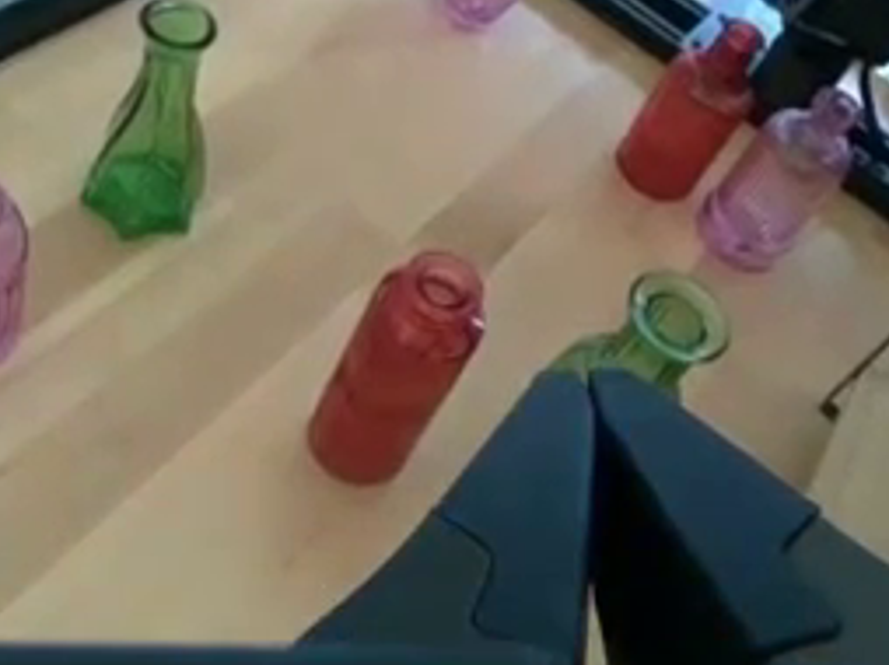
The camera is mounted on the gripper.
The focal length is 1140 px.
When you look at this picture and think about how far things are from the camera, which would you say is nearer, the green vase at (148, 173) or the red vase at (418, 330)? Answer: red vase
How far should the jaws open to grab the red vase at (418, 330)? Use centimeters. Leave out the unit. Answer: 4.7
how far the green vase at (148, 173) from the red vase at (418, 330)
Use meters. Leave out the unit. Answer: 0.193
